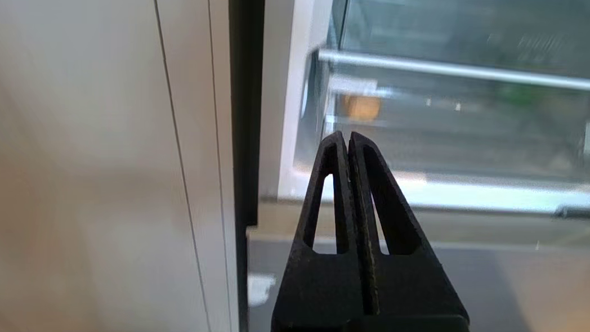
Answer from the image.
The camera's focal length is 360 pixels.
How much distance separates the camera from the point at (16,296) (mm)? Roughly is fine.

779 mm

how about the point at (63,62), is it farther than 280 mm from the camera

yes

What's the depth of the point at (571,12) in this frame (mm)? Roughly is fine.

362 mm

